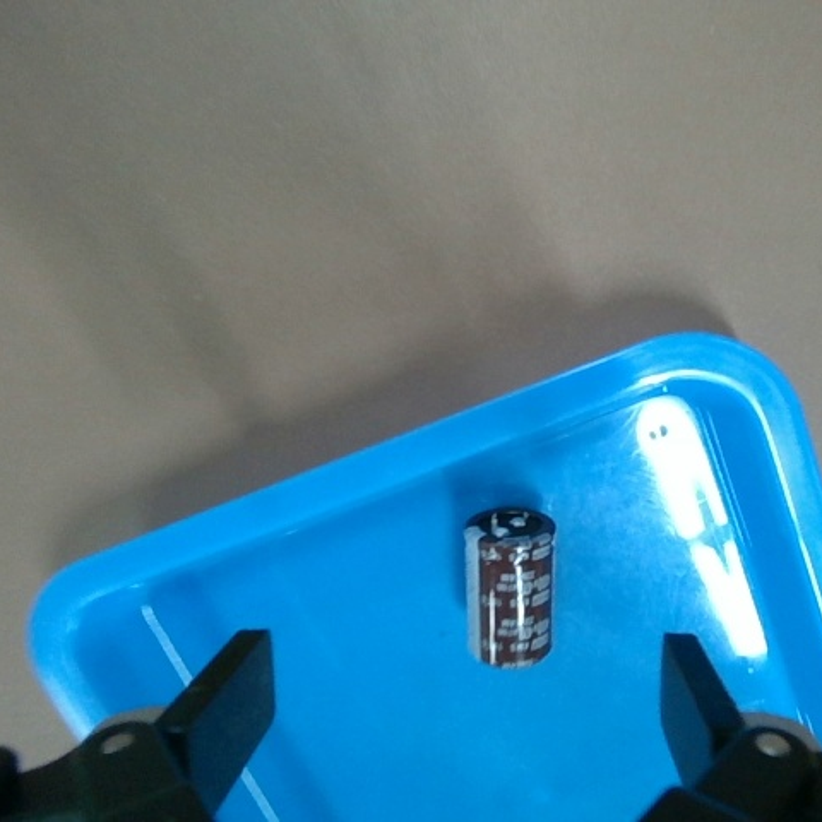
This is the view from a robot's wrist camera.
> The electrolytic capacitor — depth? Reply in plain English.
Depth: 21 centimetres.
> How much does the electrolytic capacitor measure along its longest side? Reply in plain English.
I make the electrolytic capacitor about 5 centimetres.
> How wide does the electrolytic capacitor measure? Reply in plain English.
Somewhere near 3 centimetres.
